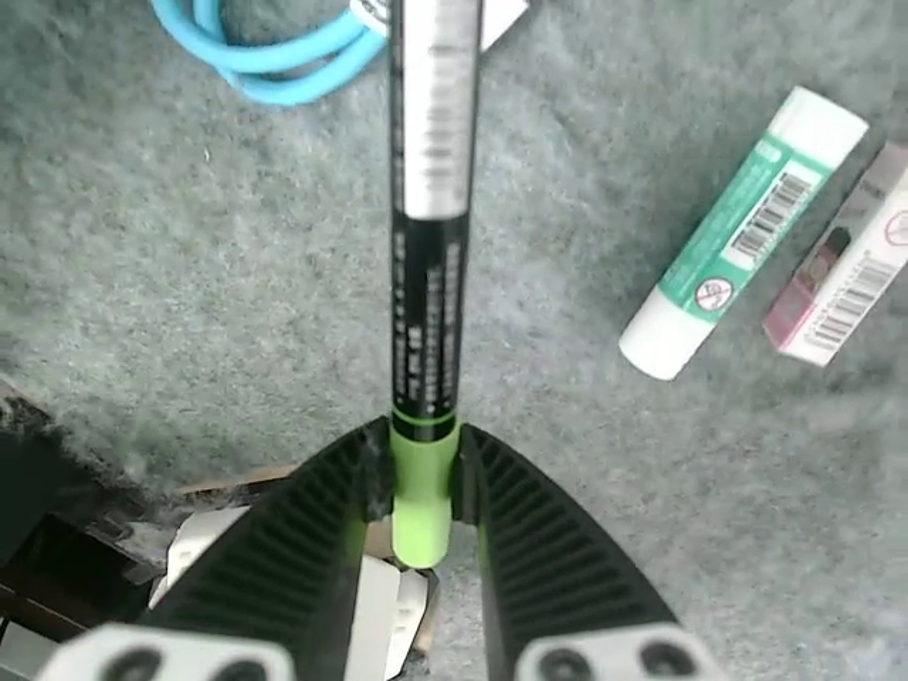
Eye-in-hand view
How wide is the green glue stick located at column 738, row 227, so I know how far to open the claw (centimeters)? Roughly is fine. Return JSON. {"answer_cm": 2}
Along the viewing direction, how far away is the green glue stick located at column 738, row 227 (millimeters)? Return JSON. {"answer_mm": 163}
